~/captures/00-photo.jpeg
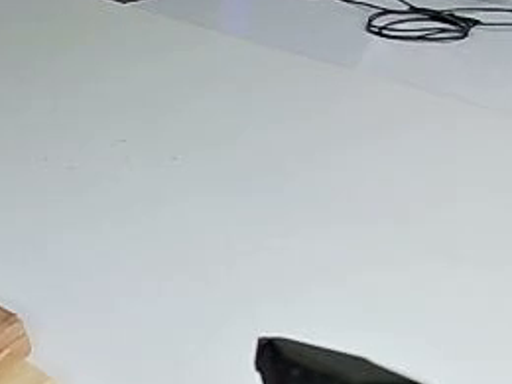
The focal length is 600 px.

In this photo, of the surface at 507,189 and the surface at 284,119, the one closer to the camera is the surface at 507,189.
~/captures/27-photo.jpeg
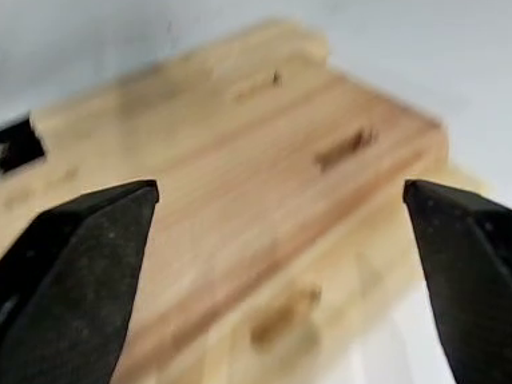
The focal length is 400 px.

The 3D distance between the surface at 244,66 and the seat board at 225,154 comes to 99 mm.
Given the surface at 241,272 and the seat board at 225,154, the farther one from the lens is the seat board at 225,154.
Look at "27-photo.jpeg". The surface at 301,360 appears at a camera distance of 138 mm.
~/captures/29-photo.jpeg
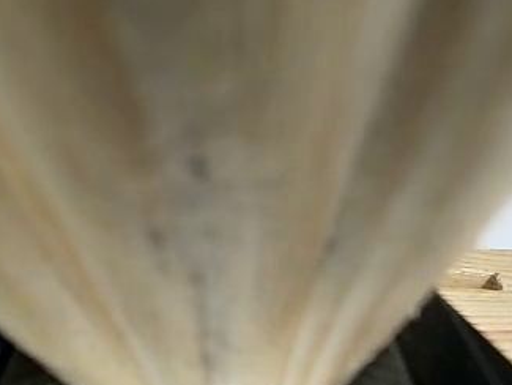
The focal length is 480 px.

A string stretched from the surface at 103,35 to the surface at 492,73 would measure 36 mm.
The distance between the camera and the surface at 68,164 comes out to 46 mm.
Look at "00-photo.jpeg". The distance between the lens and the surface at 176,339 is 301 mm.
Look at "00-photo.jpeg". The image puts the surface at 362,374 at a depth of 79 mm.
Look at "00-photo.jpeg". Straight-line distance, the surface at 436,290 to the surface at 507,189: 130 mm.
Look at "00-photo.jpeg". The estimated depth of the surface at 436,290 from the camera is 359 mm.
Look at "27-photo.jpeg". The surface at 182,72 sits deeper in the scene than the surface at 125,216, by 200 mm.
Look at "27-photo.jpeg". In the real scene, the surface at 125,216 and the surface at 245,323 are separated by 73 mm, point to point.
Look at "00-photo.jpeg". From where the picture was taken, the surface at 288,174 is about 460 mm away.
